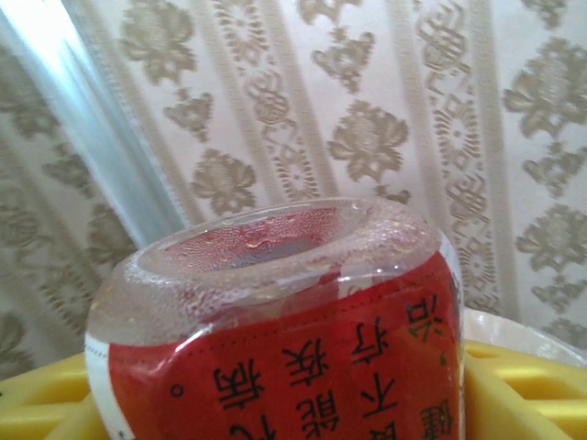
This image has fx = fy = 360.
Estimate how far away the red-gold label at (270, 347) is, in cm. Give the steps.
Physical size: about 5.7 cm
Edge pixels: (109, 350), (458, 345)
Size in pixels = sqrt((458 - 109)^2 + (350 - 345)^2) = 349 px
Distance from the camera = focal length * physical size / size in pixels = 360 * 5.7 / 349 = 5.9 cm
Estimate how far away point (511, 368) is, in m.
0.070
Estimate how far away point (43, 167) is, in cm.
27.2
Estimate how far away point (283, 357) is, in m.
0.053
